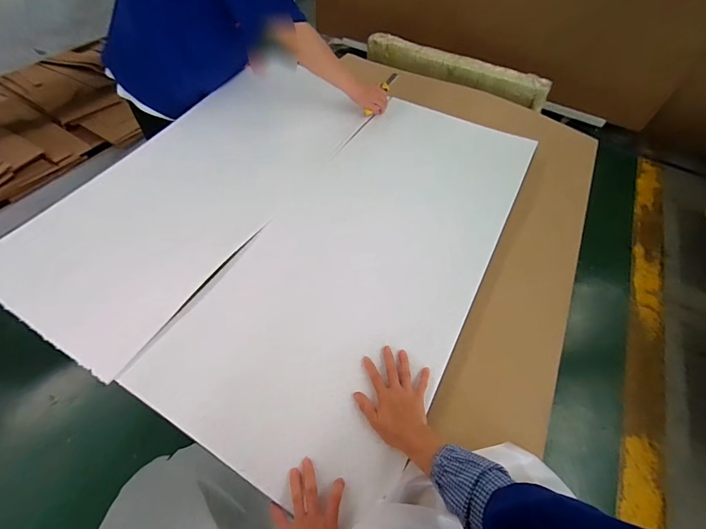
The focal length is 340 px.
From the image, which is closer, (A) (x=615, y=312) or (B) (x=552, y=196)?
(B) (x=552, y=196)

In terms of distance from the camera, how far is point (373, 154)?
3.284 ft

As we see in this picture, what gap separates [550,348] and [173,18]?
130.0 cm

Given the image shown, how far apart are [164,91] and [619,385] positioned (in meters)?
2.182

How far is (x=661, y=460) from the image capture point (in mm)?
1420

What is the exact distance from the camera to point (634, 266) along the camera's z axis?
6.601 ft

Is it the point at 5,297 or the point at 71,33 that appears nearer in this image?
the point at 5,297

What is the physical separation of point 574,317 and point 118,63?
214.7 centimetres

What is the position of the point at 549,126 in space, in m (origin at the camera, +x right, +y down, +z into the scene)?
(0.674, -0.474, 1.163)

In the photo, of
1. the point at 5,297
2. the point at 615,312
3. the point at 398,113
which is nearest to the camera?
the point at 5,297

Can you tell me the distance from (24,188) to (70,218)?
3.893 feet

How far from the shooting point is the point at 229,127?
103.0 centimetres

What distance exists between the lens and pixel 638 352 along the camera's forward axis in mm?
1674

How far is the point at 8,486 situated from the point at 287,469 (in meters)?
1.351

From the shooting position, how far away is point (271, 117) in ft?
3.423

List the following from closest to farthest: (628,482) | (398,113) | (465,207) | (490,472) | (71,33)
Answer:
(490,472), (465,207), (398,113), (628,482), (71,33)

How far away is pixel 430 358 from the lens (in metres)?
0.643

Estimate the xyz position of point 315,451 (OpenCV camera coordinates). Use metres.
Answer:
(-0.060, 0.301, 0.545)

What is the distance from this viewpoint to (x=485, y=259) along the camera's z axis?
79.1cm

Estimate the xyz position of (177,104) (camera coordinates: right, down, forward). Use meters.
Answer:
(-0.570, -0.520, 1.102)

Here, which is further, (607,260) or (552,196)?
(607,260)

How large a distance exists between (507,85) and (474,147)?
70.8cm

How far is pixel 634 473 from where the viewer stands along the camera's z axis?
1357mm
